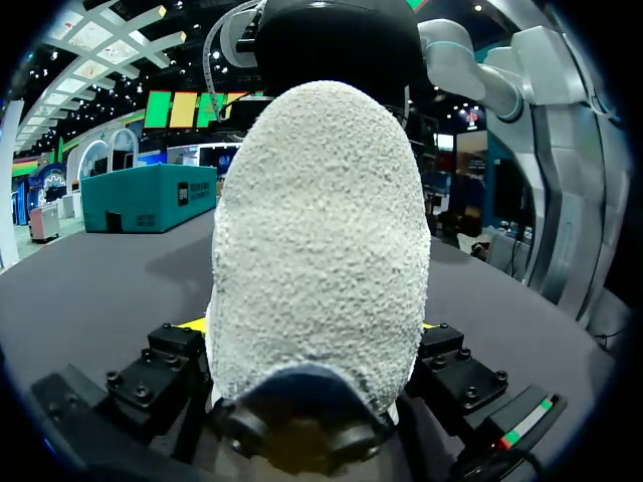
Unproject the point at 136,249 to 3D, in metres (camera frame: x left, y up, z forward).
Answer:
(0.294, -0.017, 0.263)

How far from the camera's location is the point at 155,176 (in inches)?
12.52

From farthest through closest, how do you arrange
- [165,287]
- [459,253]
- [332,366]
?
[459,253] → [165,287] → [332,366]

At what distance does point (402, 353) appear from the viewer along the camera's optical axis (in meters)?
0.053

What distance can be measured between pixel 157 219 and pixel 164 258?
158 millimetres

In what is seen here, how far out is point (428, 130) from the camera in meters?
2.266

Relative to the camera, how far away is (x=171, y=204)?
1.248 feet

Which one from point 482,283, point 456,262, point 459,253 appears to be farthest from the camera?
point 459,253

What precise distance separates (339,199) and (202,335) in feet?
0.260

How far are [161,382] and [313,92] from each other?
4.10 inches

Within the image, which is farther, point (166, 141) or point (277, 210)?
point (166, 141)

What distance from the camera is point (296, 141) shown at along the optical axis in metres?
0.056

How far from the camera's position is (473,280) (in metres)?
0.229

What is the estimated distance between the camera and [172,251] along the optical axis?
10.74 inches

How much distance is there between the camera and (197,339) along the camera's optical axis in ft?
0.233

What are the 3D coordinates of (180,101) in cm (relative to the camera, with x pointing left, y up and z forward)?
(332.1, 343.7, 371.4)

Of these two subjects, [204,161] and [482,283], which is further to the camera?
[204,161]

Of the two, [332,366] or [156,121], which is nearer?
[332,366]

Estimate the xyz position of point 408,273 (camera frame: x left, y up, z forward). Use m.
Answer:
(-0.027, -0.010, 0.056)

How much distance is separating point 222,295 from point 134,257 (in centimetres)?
30.0

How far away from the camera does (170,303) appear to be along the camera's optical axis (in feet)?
0.503

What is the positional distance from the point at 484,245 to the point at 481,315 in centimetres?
207.9
